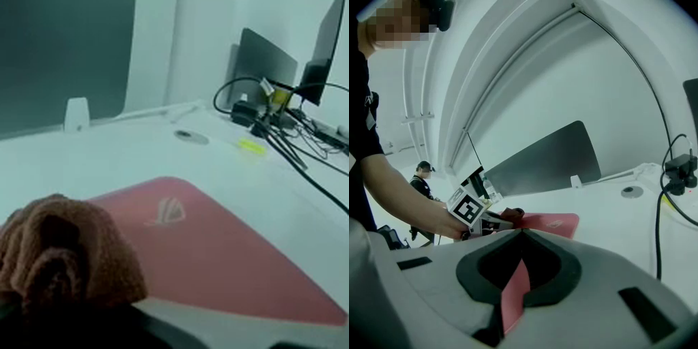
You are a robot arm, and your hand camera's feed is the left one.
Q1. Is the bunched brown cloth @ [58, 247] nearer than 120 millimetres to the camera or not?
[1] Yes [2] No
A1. 1

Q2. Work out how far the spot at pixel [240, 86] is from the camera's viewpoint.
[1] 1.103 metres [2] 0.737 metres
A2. 2

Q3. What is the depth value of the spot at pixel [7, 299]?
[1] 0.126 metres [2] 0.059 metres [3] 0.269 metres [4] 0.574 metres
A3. 2

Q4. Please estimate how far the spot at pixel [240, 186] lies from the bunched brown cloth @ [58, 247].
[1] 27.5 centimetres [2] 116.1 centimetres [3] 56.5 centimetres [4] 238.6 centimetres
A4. 1

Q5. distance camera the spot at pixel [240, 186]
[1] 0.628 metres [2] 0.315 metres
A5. 2

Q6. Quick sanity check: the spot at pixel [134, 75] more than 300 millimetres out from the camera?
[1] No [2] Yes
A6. 2

